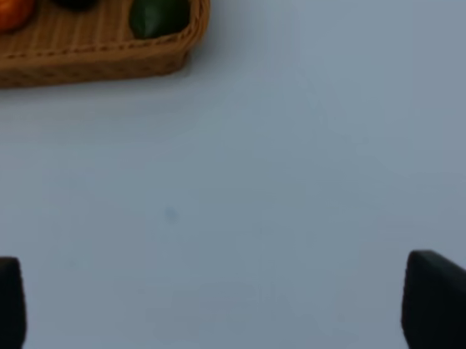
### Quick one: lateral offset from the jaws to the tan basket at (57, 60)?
5.1 inches to the left.

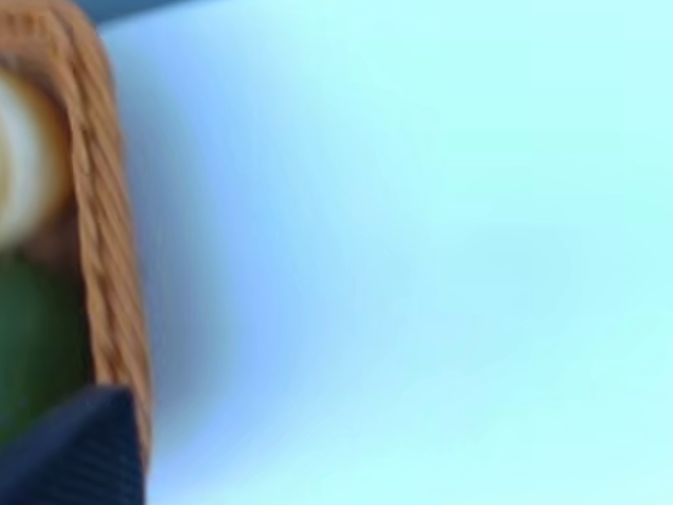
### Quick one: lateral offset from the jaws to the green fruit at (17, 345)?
5.5 inches to the left.

